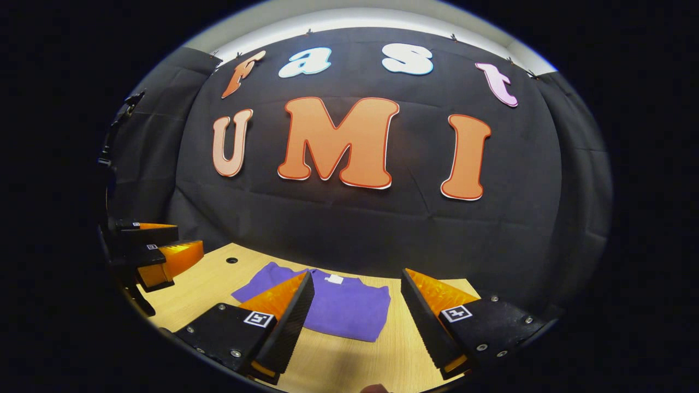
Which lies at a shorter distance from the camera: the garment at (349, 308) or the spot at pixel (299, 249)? The garment at (349, 308)
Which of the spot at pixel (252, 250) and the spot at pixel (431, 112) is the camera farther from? The spot at pixel (252, 250)
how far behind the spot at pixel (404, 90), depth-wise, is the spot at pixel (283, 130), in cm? About 7.6 centimeters
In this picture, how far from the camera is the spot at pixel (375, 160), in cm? About 49.0 centimeters
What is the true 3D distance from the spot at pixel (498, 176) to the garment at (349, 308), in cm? About 68.5 centimeters
